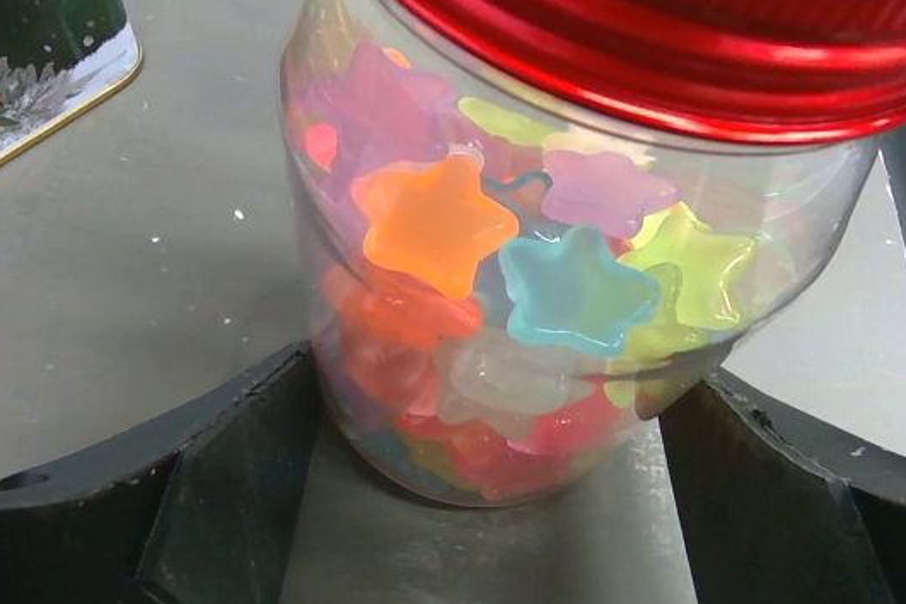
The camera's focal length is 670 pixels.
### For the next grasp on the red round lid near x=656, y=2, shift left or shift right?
My answer: right.

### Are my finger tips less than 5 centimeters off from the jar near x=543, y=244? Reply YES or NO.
NO.

